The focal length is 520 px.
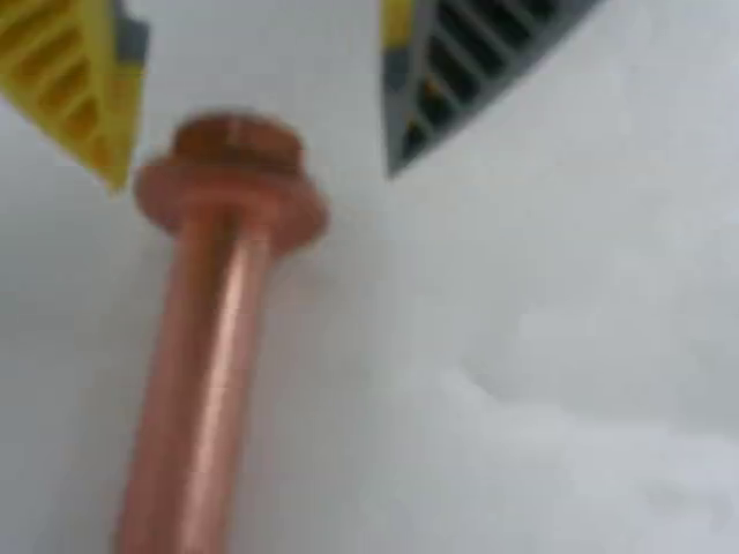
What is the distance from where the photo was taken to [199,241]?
11.5cm

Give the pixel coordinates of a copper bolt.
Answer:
(214, 347)

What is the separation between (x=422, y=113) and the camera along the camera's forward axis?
0.087 meters

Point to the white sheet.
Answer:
(554, 347)
